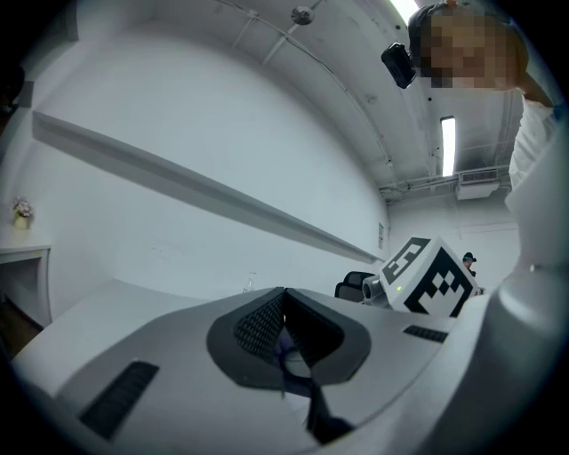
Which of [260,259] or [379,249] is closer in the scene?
[260,259]

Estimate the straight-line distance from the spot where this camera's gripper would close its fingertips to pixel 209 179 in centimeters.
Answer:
81.0

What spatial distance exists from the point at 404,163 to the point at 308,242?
2836 millimetres

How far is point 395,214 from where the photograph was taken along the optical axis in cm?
315.7

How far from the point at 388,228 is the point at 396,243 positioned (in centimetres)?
45.0

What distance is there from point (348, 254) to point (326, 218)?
0.867 m

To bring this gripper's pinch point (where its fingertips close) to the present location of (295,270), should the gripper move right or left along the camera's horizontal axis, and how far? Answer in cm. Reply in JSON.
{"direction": "right", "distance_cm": 9.9}

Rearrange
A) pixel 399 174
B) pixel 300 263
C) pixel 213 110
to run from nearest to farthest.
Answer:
pixel 213 110, pixel 300 263, pixel 399 174

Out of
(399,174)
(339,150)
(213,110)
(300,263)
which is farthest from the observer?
(399,174)

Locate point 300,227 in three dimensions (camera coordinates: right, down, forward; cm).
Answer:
(16.3, 2.7, 129.8)

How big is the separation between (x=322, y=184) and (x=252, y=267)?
1053mm

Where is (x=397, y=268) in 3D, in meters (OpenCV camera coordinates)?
(0.100, 0.039, 0.095)

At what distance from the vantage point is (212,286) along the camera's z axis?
0.790 m

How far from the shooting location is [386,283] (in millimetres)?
94

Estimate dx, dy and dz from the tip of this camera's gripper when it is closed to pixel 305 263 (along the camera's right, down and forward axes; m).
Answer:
(0.204, 0.330, 1.193)

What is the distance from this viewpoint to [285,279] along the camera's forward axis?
1148mm

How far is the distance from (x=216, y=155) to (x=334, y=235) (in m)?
1.307

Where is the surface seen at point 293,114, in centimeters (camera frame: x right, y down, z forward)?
(10.3, -118.1, 118.7)

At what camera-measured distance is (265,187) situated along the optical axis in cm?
92.0

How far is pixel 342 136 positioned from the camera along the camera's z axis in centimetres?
187.6

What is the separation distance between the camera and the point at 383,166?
7.299ft

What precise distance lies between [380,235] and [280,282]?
2.635 m

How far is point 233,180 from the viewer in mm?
782

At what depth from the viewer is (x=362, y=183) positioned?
6.983 feet

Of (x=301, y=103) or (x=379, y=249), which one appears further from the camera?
(x=379, y=249)

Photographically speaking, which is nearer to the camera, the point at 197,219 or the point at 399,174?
the point at 197,219

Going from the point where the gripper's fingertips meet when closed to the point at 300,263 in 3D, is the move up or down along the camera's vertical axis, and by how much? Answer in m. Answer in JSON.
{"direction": "down", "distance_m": 0.319}
